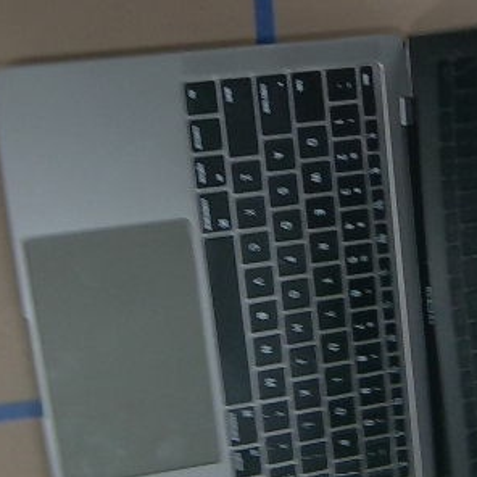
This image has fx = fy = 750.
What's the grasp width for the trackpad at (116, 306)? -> A grasp on the trackpad at (116, 306) requires a jaw opening of about 3.3 in.
